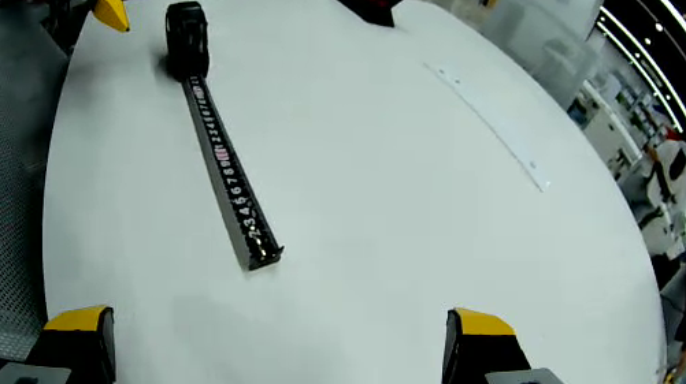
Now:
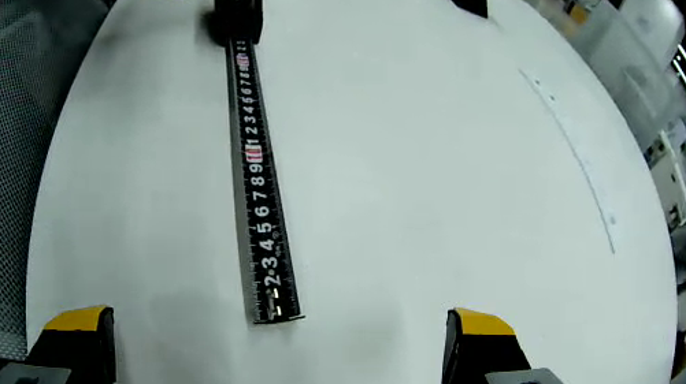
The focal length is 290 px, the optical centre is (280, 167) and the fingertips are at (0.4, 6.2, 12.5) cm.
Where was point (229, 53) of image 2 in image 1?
[186, 87]
